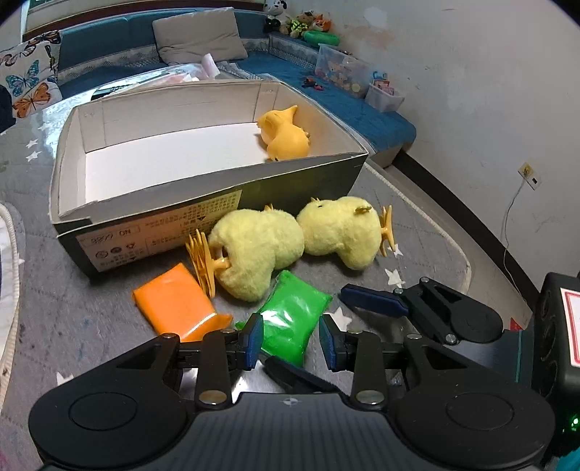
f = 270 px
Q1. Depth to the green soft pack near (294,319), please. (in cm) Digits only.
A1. 17.9

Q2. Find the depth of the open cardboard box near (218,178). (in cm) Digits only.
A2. 17.4

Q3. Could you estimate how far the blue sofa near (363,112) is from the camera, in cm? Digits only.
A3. 134.4

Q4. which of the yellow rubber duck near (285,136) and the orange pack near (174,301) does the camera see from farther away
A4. yellow rubber duck

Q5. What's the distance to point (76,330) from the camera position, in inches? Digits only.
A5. 6.0

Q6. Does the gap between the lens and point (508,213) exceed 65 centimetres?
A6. yes

